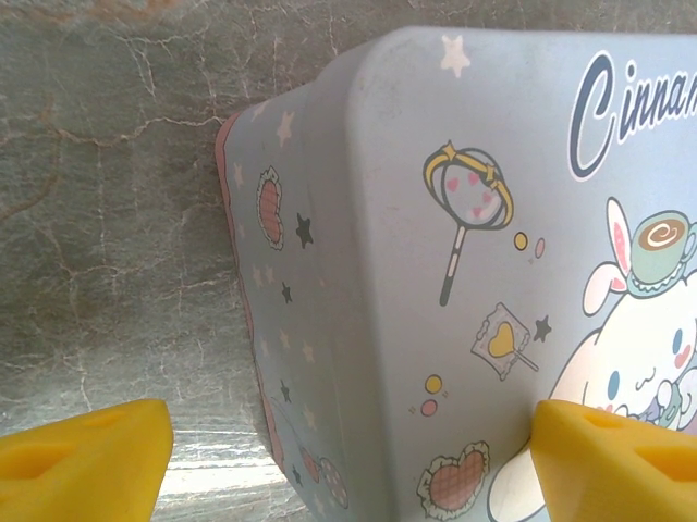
farther from viewpoint point column 657, row 52 vs point column 228, row 367:
point column 228, row 367
proximity winner point column 601, row 422 vs point column 144, row 214:
point column 601, row 422
point column 534, row 261 distance to camera (inches):
3
camera range to point column 235, row 33 (inches):
5
spatial distance point column 235, row 33 to point column 144, row 214 (inches):
2
measured depth of point column 162, row 216 (inches):
5
